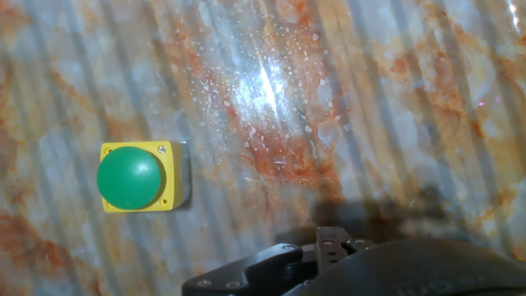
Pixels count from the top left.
### Estimate the button @ <128, 173>'s real width, not how big it looks in the image. Measure in centimeters.
About 5.9 cm

### Estimate depth: the button @ <128, 173>. Measure in centimeters.
About 35.0 cm

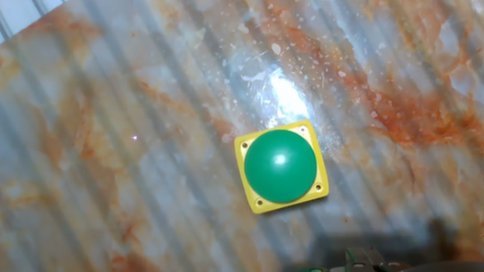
### Estimate depth: the button @ <281, 167>. Measure in centimeters.
About 33.0 cm

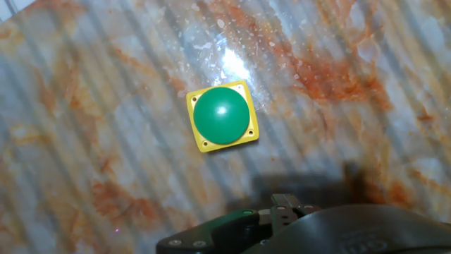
### Estimate depth: the button @ <221, 109>. Measure in centimeters.
About 33.4 cm

